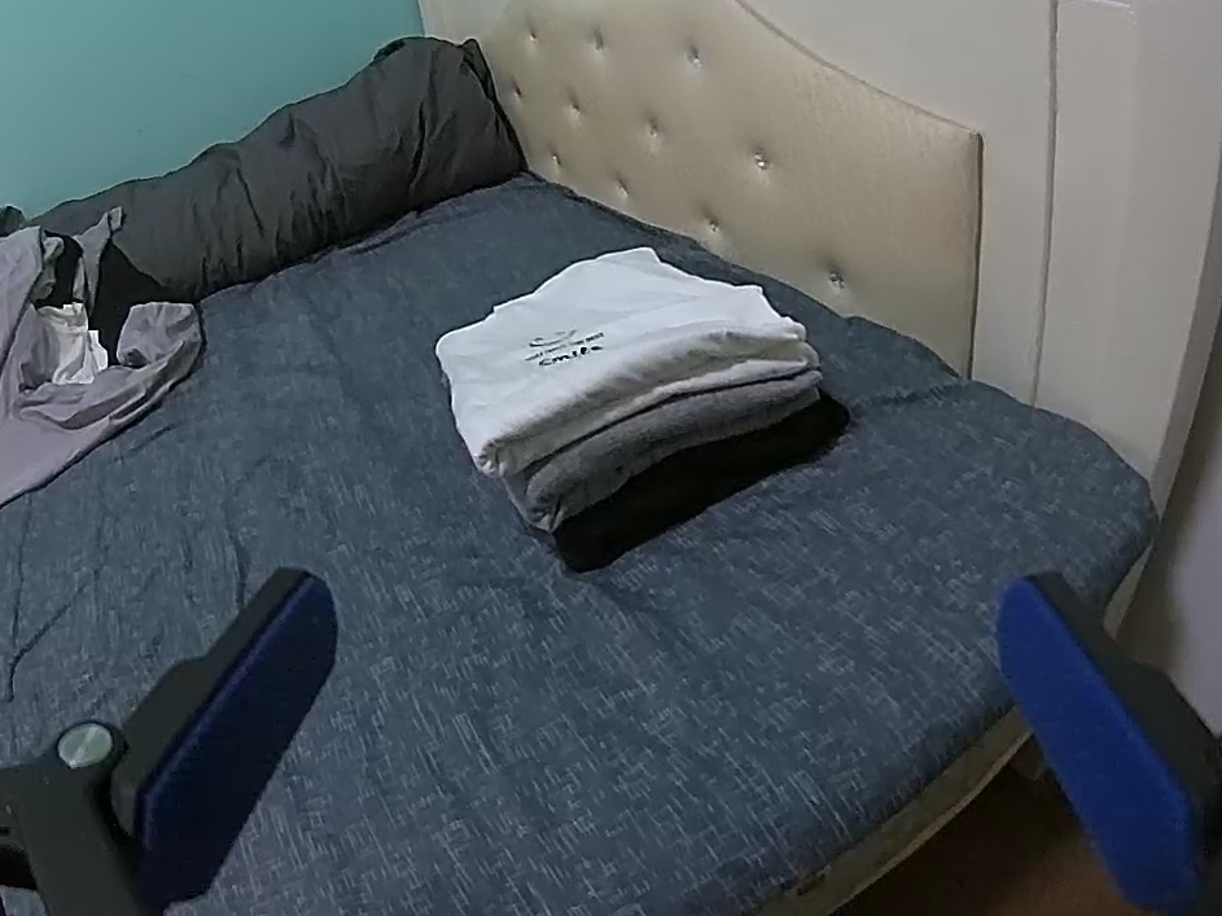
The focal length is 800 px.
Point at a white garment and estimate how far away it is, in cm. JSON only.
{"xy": [629, 353], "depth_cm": 47.7}
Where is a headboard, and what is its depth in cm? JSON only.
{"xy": [736, 36], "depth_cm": 66.1}
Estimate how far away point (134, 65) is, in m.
1.060
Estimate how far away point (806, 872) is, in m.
0.324
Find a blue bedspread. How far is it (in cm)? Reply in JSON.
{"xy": [542, 779], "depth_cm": 36.4}
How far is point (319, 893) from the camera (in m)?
0.307
